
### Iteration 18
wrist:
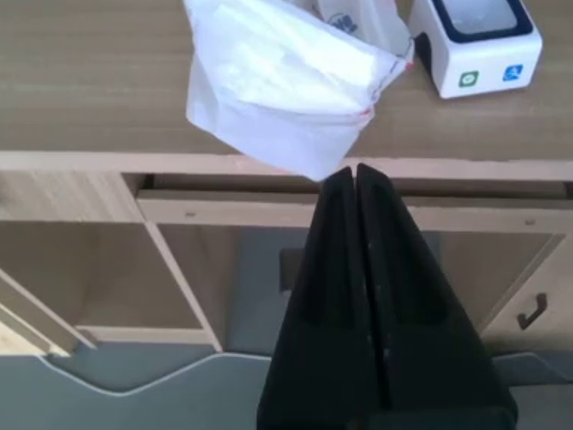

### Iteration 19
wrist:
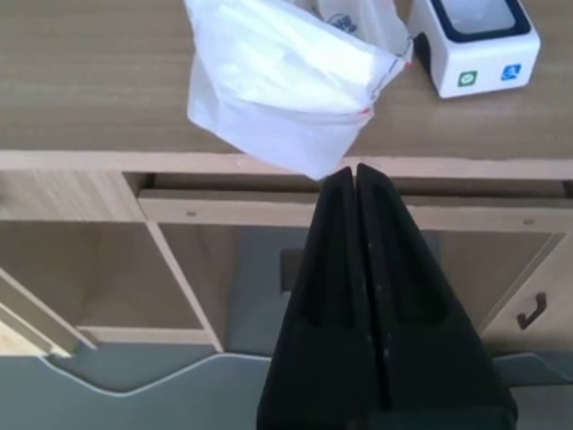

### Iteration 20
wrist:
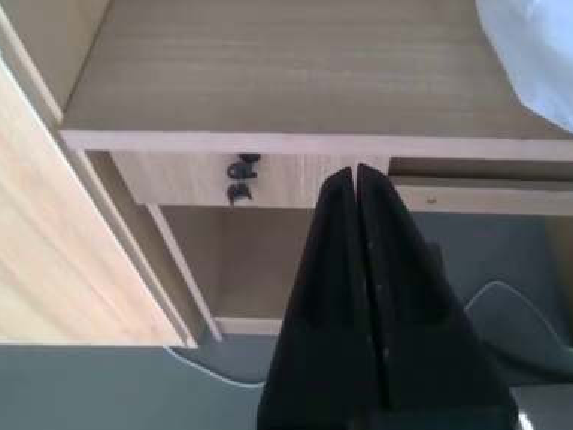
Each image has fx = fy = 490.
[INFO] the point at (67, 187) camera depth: 54.2 centimeters
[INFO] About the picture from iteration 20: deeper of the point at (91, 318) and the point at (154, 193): The point at (91, 318)
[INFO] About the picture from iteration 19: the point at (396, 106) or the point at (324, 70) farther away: The point at (396, 106)
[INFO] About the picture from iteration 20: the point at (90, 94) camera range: 48.5 centimeters
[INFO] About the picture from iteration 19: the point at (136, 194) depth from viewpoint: 55.4 centimeters
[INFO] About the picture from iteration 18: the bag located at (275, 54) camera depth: 35.5 centimeters
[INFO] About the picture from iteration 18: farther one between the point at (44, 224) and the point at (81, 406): The point at (81, 406)
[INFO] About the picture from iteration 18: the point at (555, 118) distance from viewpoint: 45.8 centimeters
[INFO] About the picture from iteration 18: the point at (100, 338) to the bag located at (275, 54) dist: 89.7 centimeters
